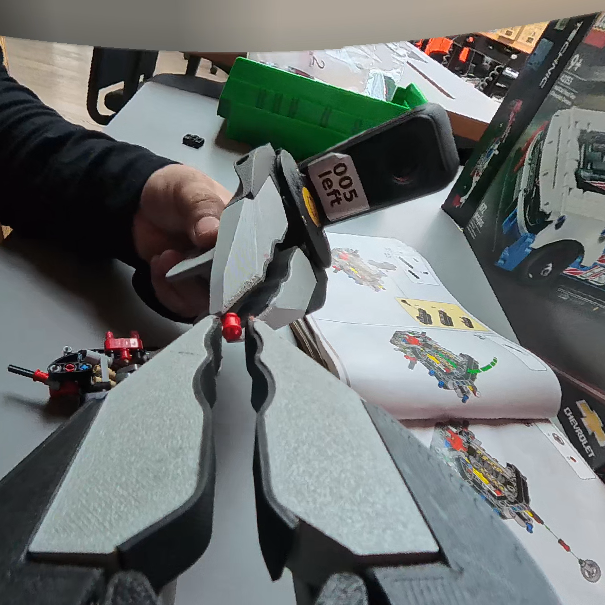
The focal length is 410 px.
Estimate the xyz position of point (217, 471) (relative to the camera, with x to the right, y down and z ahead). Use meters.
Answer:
(-0.050, 0.098, 0.224)

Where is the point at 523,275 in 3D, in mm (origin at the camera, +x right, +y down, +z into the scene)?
(220, -22, 481)

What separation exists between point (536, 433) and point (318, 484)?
0.324 metres

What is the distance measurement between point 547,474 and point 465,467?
6.5cm

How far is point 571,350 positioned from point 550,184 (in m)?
0.191

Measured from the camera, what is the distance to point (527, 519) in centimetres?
26.8

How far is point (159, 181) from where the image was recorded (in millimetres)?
277

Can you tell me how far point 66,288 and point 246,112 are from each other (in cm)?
42.6

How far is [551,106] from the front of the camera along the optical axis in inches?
20.83

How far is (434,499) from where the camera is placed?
7.3cm

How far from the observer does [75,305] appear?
288 millimetres

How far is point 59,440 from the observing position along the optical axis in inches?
2.90

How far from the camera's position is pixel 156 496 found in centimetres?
6.5

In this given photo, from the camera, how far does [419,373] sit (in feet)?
1.020

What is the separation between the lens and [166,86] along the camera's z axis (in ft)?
2.529

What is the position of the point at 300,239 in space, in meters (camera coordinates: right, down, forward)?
(-0.004, -0.034, 0.249)
